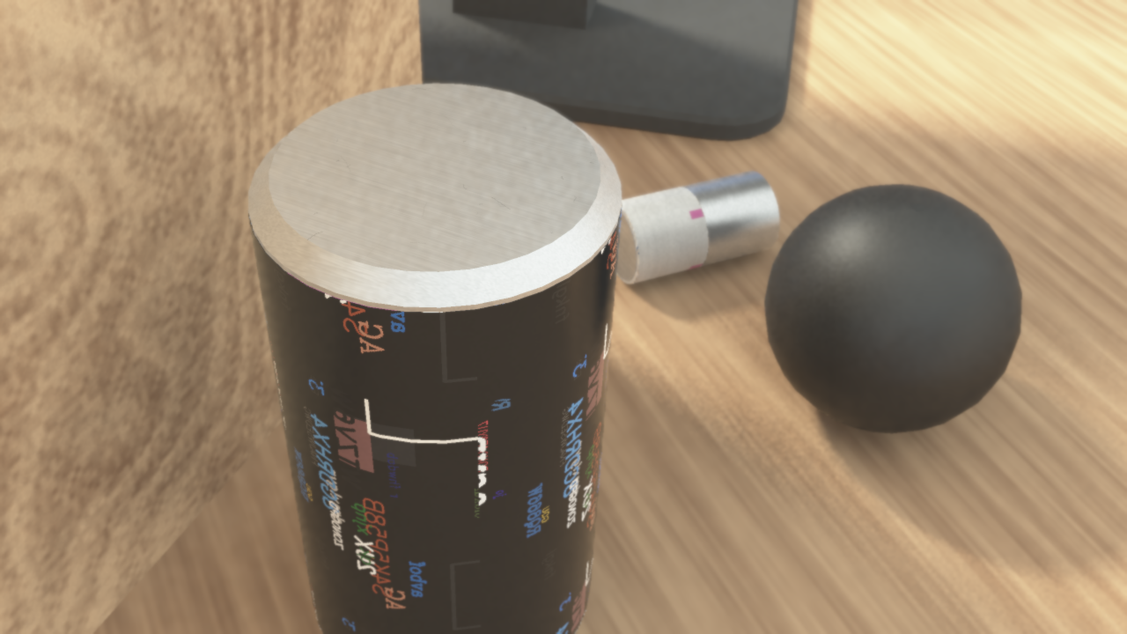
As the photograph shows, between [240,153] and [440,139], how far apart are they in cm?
7.7

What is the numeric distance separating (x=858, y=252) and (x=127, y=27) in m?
0.17

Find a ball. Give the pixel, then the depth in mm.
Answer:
(893, 308), 295 mm

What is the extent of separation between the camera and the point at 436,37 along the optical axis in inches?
18.85

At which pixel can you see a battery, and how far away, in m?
(696, 225), 0.373 m

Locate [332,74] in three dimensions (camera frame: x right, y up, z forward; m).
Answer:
(-0.058, 0.061, 0.304)

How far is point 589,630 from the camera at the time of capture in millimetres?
287

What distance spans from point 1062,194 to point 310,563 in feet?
0.99

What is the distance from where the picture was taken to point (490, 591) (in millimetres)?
244

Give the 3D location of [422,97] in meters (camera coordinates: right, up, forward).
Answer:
(-0.027, 0.042, 0.232)

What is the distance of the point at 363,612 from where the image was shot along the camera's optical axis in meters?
0.25

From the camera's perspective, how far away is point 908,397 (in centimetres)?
30.3

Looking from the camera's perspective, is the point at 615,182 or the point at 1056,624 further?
the point at 1056,624

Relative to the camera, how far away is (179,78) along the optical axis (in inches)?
9.84

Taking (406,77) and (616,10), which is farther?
(616,10)

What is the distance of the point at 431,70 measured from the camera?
0.46 meters

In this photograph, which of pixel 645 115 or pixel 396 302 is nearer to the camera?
pixel 396 302

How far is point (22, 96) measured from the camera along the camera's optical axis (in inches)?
8.36

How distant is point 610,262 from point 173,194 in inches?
4.08
